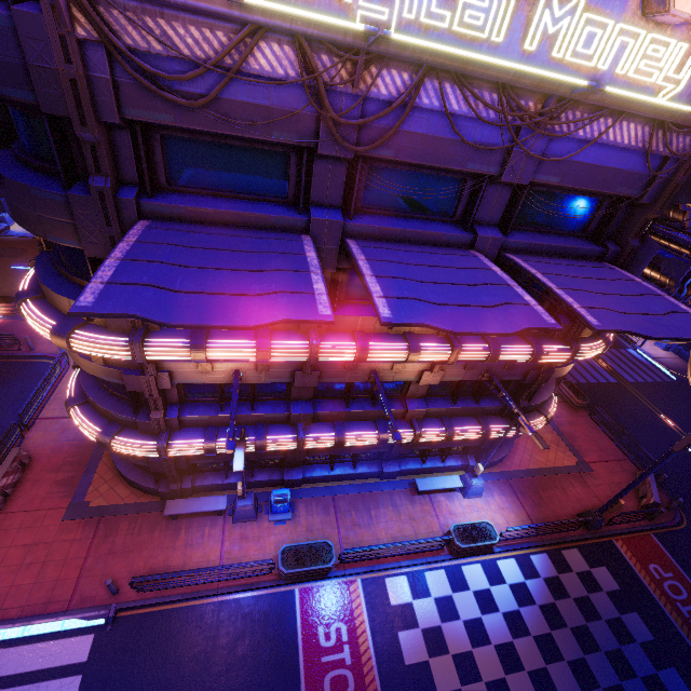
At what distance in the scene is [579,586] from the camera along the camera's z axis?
618 inches

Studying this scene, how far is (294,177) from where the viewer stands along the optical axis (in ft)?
29.4

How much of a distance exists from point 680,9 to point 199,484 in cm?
2015

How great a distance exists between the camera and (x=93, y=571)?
13.1m

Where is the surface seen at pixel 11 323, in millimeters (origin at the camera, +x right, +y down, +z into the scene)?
(-22064, -1461, 22812)

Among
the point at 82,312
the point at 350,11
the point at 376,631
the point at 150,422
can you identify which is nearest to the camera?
the point at 82,312

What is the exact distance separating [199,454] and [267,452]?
298 cm

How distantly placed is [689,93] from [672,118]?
0.50 metres

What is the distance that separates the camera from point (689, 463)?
2303 cm

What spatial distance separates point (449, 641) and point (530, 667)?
311cm

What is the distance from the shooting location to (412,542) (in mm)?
14625

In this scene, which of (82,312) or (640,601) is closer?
(82,312)

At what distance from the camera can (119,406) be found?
12625 millimetres

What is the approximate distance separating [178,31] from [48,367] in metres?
21.7

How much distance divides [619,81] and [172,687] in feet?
67.9

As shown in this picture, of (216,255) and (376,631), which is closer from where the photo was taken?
(216,255)

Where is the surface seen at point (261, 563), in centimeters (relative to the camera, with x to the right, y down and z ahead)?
(-317, 825, 1311)

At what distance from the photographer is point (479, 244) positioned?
34.2 feet

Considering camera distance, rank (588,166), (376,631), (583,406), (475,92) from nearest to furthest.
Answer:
(475,92) < (588,166) < (376,631) < (583,406)

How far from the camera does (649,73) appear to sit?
7.50 metres

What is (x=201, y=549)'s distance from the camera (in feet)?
46.8

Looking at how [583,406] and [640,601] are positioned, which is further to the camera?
[583,406]

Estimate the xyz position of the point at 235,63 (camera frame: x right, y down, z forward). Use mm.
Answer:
(-2079, -5356, 6555)
